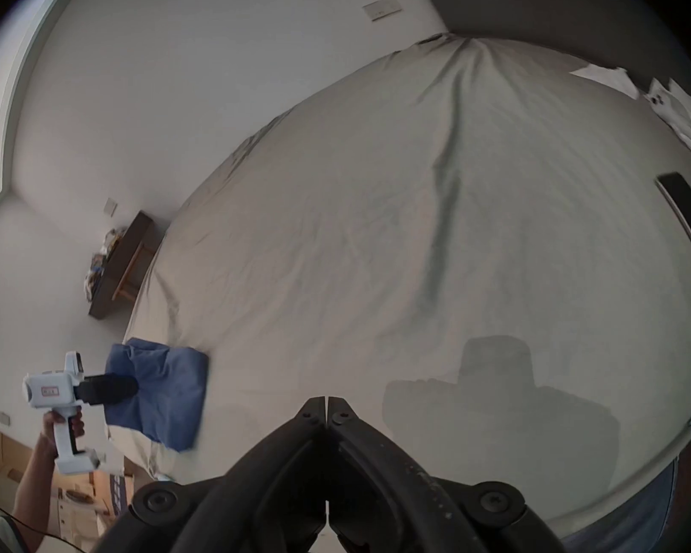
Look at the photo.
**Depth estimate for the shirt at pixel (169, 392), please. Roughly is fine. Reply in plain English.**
The shirt at pixel (169, 392) appears at a camera distance of 28 cm.

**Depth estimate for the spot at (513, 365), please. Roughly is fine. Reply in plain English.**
The spot at (513, 365) appears at a camera distance of 14 cm.

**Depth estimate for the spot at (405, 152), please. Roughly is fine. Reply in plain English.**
The spot at (405, 152) appears at a camera distance of 33 cm.

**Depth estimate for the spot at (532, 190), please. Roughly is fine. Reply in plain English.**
The spot at (532, 190) appears at a camera distance of 19 cm.

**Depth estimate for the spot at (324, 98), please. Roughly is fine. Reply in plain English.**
The spot at (324, 98) appears at a camera distance of 83 cm.

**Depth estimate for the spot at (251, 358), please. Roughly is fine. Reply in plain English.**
The spot at (251, 358) appears at a camera distance of 27 cm.

